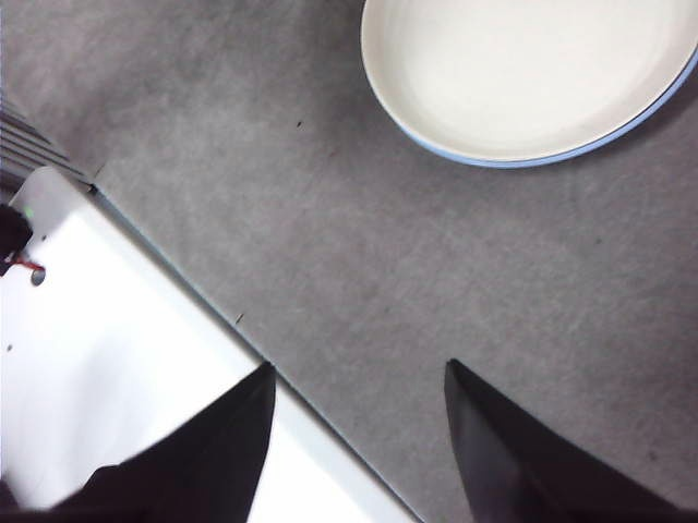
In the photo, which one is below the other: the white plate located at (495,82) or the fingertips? the fingertips
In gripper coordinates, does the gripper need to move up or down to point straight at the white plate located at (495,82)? up
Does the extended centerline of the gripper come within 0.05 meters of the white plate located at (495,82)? no
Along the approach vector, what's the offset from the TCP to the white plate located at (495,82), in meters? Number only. 0.239
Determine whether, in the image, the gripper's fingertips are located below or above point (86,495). above
